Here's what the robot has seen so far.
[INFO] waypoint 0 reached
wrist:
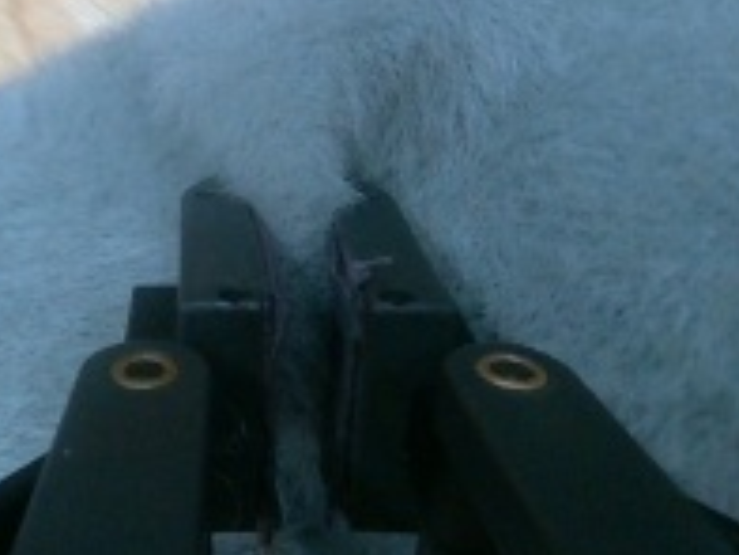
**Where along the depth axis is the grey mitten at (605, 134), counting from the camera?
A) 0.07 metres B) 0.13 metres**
B) 0.13 metres

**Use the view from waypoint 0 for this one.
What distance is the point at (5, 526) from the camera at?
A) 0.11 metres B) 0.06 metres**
B) 0.06 metres

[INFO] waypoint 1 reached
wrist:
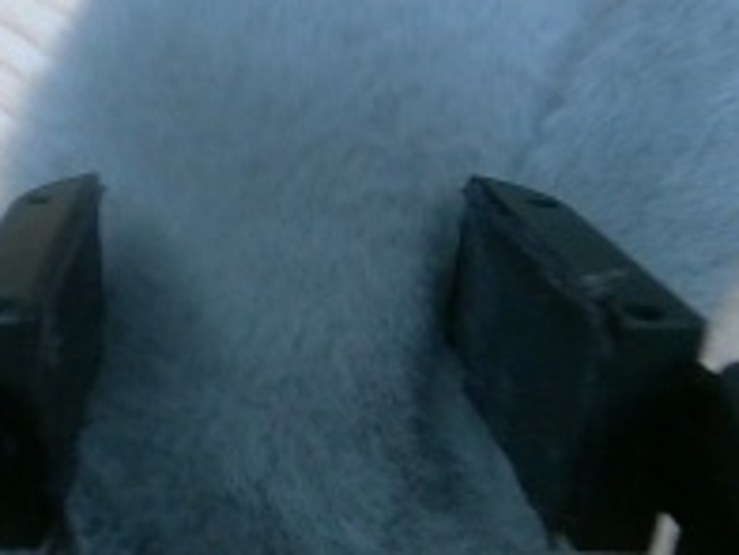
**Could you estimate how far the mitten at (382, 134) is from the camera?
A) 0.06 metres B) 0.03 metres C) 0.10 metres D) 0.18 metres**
C) 0.10 metres

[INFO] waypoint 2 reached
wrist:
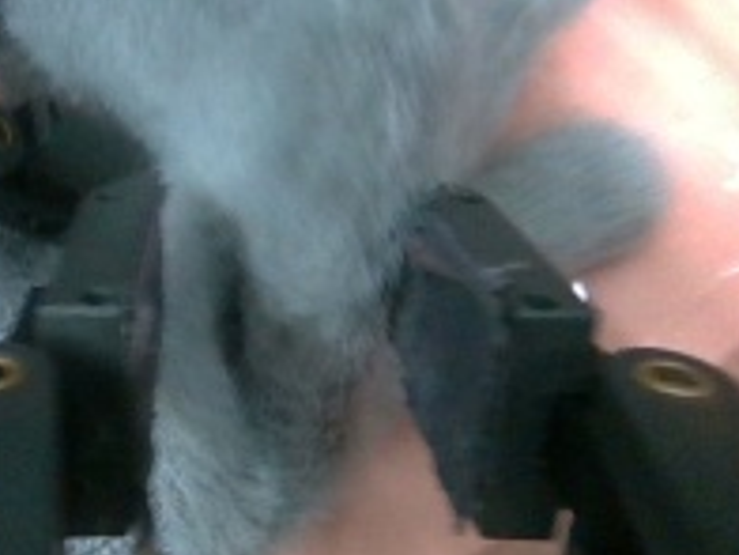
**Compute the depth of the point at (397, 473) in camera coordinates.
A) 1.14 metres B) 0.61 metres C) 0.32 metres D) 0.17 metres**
D) 0.17 metres

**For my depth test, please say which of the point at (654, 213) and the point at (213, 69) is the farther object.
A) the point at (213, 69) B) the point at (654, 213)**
B) the point at (654, 213)

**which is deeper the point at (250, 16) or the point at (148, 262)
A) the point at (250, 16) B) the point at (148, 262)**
A) the point at (250, 16)

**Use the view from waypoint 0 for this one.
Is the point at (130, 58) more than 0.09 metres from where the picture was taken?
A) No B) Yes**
B) Yes

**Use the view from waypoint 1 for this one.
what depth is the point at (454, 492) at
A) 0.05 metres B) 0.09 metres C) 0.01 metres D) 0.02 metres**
B) 0.09 metres

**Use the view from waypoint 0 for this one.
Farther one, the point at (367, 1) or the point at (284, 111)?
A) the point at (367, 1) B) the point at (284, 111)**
A) the point at (367, 1)

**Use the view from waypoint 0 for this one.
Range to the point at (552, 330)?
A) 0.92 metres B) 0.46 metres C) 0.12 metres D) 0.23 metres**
C) 0.12 metres

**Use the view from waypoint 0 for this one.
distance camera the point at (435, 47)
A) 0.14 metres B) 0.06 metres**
A) 0.14 metres

